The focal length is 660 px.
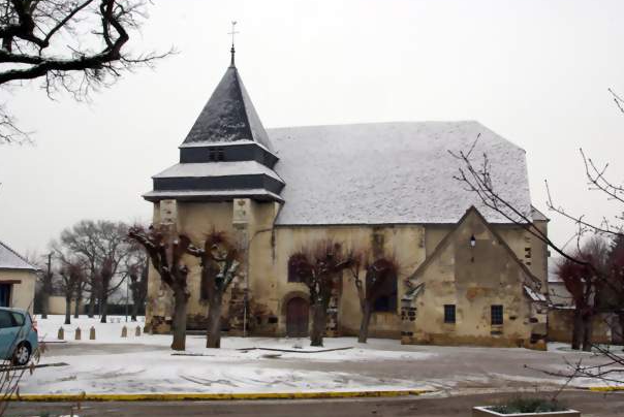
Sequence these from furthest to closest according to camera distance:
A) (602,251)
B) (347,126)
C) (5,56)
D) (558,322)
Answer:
(602,251), (347,126), (558,322), (5,56)

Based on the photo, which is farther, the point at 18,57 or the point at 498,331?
the point at 498,331

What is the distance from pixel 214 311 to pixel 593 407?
15.3m

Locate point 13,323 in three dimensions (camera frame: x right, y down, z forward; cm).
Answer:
(-791, 306, 1752)

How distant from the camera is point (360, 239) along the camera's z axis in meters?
35.2

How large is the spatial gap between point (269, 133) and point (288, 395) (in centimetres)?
3018

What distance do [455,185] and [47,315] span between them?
48.0 m

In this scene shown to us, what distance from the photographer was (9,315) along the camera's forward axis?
17381 mm

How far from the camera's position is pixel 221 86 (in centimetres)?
4003

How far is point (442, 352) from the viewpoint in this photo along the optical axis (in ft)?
85.8

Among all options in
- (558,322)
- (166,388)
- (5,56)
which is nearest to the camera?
(5,56)

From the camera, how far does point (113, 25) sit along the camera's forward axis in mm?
13261

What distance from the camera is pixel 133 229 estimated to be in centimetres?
2428

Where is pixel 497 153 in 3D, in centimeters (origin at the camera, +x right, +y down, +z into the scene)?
(1054, -314, 3739)

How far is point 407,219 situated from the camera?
3476 centimetres

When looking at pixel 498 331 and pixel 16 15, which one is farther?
pixel 498 331

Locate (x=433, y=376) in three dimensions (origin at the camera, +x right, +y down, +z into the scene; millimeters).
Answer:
(3210, 4439, 17407)

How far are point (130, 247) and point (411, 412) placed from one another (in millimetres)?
63519

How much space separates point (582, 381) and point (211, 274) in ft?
44.2

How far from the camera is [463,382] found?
16404mm

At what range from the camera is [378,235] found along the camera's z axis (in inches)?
1379

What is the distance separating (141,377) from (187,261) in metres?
21.6

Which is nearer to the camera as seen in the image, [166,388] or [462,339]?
[166,388]
